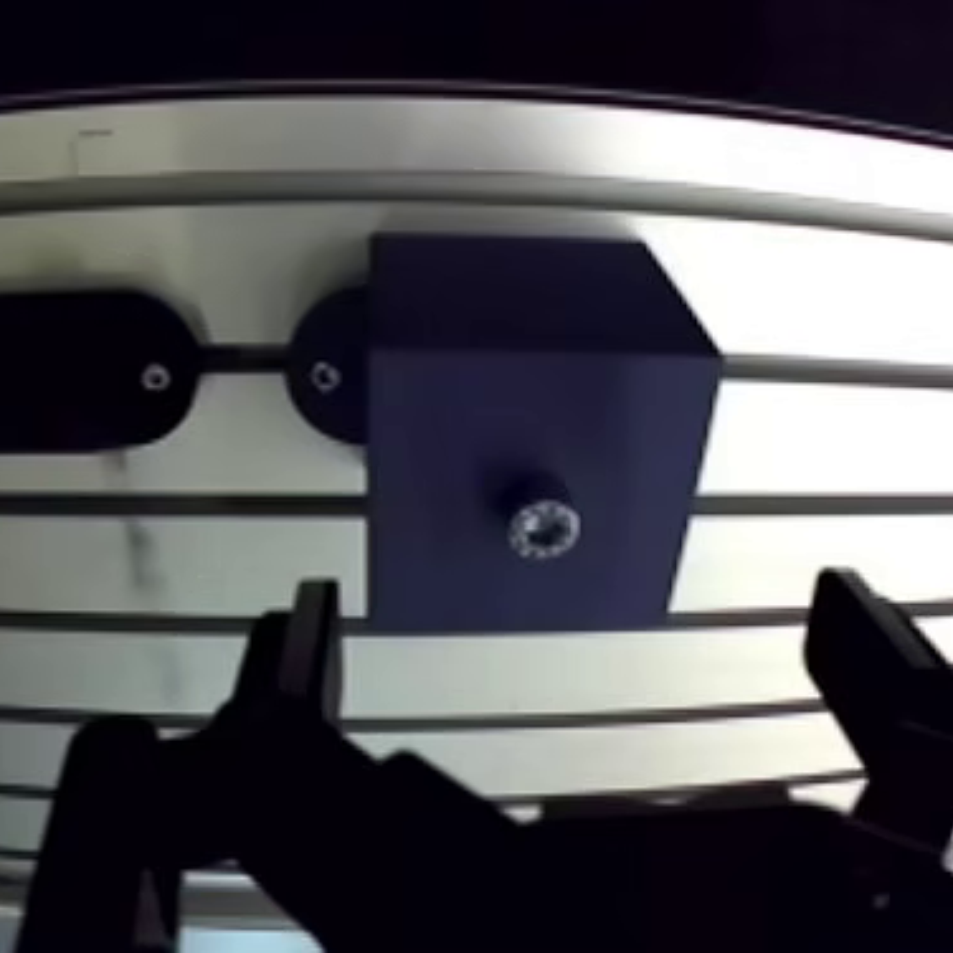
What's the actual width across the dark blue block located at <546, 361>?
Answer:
2.9 inches.
